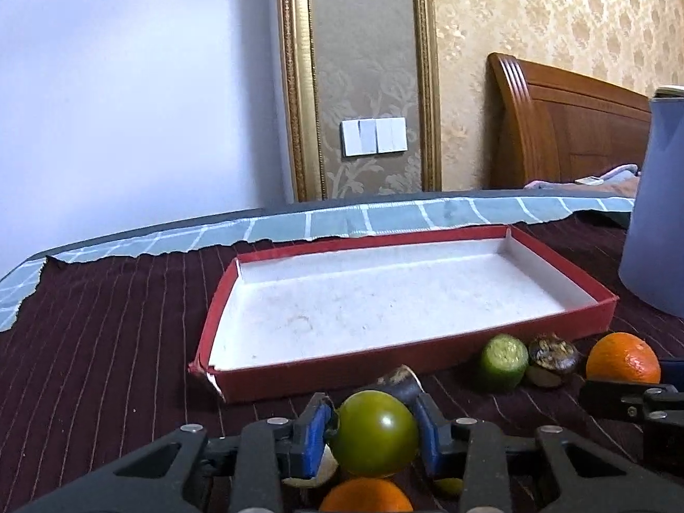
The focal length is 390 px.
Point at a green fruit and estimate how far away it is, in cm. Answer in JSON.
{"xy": [376, 438], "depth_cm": 12.5}
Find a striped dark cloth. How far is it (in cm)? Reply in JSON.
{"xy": [86, 379], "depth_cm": 27.2}
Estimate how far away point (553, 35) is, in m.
1.051
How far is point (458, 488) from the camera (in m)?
0.178
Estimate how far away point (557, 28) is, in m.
1.042
